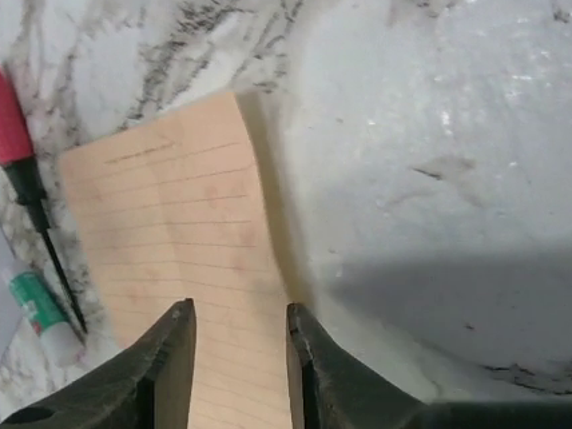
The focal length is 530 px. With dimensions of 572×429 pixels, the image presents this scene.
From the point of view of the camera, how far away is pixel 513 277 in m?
0.12

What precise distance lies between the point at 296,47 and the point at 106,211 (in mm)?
139

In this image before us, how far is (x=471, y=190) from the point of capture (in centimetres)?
11.9

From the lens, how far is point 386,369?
0.485 ft

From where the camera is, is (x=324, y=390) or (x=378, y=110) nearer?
(x=324, y=390)

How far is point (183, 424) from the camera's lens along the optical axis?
0.434 feet

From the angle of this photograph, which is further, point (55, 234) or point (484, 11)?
point (55, 234)

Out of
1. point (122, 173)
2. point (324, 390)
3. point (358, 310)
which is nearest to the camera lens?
point (324, 390)

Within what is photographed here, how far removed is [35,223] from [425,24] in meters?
0.25

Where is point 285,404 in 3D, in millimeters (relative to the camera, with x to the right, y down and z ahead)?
(0, 68, 185)

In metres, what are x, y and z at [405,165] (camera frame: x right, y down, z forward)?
(0.029, -0.012, 0.129)

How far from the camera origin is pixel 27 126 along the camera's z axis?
0.29m

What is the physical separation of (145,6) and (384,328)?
137mm

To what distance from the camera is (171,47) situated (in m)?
0.18

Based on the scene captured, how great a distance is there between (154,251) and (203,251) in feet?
0.12

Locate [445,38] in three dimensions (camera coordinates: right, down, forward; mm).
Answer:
(34, -37, 115)

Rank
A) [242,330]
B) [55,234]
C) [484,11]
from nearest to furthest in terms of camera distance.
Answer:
[484,11]
[242,330]
[55,234]

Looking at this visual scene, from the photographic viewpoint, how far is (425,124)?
0.12m

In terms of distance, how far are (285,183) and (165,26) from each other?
0.239ft

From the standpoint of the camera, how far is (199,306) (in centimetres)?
20.7

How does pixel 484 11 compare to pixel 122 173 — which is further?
pixel 122 173

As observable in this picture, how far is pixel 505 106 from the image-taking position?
109 mm

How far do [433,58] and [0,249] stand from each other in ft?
1.25
